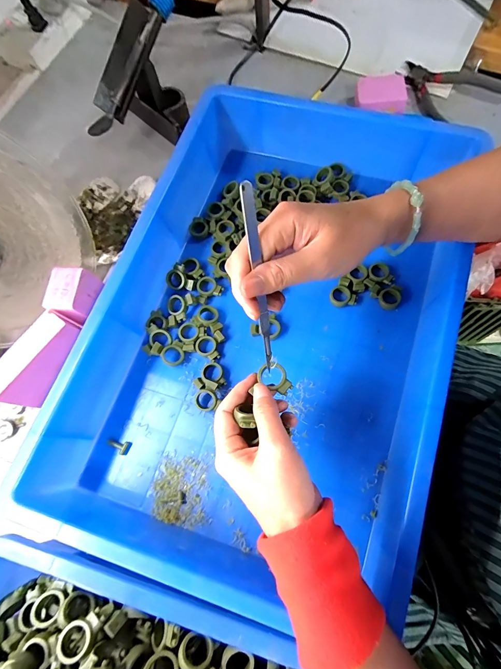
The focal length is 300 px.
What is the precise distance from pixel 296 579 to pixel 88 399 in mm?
292

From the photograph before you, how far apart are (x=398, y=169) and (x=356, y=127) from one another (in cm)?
7.9

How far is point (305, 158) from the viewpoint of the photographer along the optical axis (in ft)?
1.571

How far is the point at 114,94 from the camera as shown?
492 millimetres

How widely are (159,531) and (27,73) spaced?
2.716 feet

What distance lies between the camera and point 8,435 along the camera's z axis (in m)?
0.395

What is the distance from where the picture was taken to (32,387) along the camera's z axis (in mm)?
362

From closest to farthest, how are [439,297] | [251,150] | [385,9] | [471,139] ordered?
[439,297]
[471,139]
[251,150]
[385,9]

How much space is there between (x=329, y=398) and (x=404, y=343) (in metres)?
0.117

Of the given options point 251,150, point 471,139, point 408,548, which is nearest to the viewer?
point 408,548

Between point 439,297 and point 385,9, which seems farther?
point 385,9

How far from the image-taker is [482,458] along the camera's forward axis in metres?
0.282

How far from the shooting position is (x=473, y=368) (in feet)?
1.282

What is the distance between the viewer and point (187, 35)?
0.657 meters

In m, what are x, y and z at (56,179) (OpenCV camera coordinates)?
(-0.218, -0.170, 0.409)

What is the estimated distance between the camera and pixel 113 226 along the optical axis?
490mm

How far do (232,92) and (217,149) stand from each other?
0.226ft

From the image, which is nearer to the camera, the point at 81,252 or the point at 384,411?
the point at 384,411

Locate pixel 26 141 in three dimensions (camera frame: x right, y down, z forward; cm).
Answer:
(-36.9, -31.3, 61.6)

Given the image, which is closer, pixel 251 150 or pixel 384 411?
pixel 384 411

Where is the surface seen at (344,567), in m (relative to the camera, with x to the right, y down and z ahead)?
(0.069, 0.168, 0.180)

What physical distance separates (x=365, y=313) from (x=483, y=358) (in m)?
0.218

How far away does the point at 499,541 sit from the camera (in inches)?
9.22
